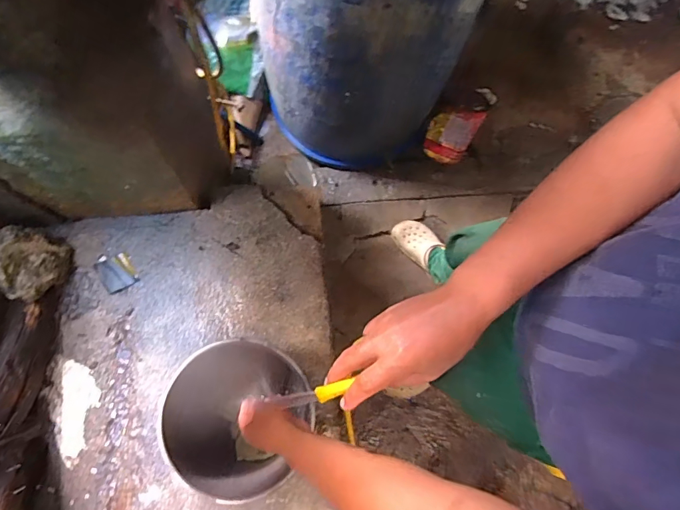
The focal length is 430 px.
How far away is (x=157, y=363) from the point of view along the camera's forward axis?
85.7cm

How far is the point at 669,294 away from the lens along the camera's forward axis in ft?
1.04

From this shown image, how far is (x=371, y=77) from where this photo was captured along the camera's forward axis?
39.59 inches

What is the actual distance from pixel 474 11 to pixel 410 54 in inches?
5.94

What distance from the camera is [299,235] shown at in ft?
3.06

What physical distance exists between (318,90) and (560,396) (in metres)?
0.91

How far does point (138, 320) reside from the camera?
0.87 meters

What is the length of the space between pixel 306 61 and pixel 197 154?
0.34 metres

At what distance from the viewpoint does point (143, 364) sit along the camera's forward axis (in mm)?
857

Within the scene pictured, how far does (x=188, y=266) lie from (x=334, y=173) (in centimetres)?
72.2

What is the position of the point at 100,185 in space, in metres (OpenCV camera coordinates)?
(-0.439, -0.128, 0.758)

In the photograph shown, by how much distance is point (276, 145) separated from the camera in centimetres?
156.2

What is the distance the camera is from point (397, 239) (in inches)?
56.97

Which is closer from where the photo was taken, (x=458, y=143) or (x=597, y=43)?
(x=458, y=143)

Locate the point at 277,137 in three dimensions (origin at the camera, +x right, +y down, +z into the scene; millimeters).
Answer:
(-233, -434, 1561)

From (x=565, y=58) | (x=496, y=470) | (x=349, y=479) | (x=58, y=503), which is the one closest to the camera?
(x=349, y=479)

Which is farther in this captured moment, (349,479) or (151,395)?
(151,395)

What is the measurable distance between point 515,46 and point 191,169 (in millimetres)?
1461

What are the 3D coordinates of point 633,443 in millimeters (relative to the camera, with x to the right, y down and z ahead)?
(184, 119, 279)

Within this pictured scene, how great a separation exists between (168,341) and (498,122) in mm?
1374

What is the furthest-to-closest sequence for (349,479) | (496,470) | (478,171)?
(478,171) → (496,470) → (349,479)

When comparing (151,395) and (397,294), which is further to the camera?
(397,294)

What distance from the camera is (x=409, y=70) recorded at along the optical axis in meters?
1.02
